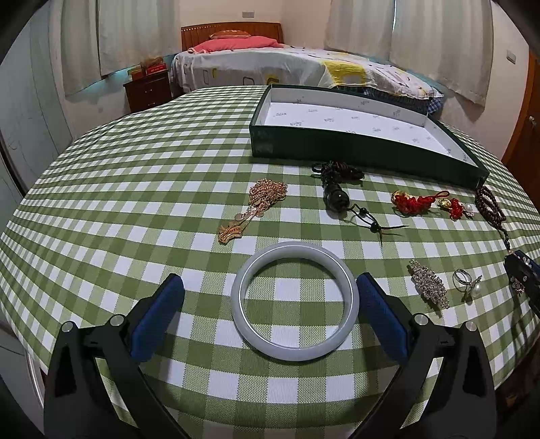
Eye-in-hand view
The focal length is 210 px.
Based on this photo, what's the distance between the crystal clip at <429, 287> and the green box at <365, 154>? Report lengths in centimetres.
13.8 centimetres

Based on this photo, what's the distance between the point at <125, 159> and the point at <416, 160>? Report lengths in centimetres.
35.0 centimetres

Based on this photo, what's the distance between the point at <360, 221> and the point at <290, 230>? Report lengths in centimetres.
5.6 centimetres

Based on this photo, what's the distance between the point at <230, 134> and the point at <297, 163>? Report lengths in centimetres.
10.4 centimetres

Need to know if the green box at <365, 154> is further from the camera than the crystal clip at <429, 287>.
yes

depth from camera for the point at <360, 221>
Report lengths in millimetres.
148 millimetres

